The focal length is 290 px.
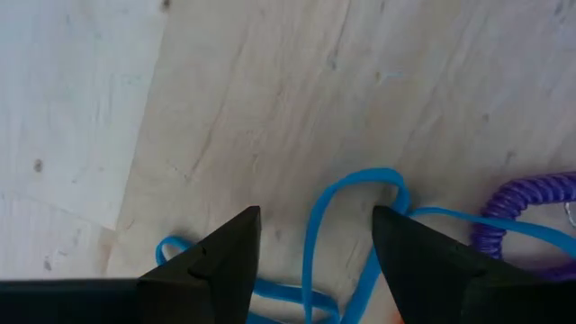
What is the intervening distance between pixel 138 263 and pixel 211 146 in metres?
0.066

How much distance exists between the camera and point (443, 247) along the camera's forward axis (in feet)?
0.234

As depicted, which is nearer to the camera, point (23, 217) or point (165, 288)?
point (165, 288)

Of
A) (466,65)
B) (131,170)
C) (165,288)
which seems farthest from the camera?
(131,170)

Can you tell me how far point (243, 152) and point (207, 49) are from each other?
1.49 inches

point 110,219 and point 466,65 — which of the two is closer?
point 466,65

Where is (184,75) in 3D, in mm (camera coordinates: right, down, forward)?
(-38, -32, 104)

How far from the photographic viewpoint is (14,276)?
139 millimetres

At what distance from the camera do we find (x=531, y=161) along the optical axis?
98 millimetres

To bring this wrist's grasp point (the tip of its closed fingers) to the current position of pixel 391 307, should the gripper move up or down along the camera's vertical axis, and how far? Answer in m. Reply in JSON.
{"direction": "down", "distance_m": 0.039}

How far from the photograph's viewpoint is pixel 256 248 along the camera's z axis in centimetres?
9.7

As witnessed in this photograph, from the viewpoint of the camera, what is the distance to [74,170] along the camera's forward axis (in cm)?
12.0

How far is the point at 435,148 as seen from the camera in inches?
3.96

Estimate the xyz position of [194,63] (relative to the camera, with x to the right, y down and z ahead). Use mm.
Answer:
(-34, -36, 102)

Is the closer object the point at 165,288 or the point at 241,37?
the point at 165,288

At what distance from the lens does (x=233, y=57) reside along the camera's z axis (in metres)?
0.100

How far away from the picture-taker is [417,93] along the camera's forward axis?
0.317 feet

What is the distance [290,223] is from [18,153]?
0.117 m

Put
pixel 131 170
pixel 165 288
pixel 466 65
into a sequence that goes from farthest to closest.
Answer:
pixel 131 170, pixel 466 65, pixel 165 288

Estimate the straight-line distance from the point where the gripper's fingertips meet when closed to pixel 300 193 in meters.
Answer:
0.010

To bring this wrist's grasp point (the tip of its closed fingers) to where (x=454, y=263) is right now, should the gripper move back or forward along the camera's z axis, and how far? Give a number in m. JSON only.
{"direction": "back", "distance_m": 0.046}

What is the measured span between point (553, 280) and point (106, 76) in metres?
0.176

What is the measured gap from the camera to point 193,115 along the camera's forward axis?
10.8cm

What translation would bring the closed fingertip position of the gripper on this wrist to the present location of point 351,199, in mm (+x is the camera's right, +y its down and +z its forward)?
(13, -6, -1)

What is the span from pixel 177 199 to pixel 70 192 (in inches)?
1.90

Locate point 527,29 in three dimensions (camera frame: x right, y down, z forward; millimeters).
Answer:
(73, -41, 88)
